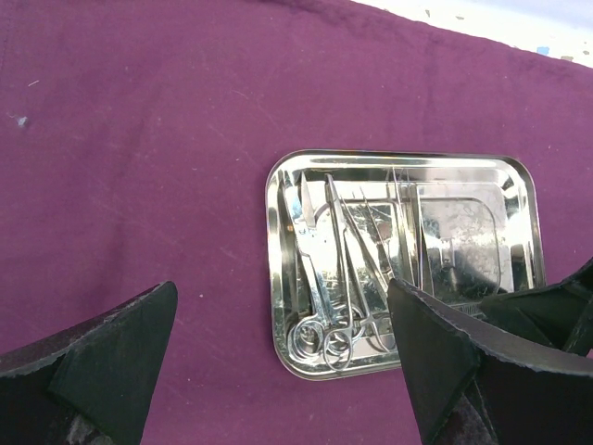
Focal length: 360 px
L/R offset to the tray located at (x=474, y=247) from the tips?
Right by 15.8 centimeters.

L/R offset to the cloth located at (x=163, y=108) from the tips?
Left by 8.8 centimeters.

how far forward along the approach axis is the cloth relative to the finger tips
14.8 centimeters.

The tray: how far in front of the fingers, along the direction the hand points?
11.1 centimeters.

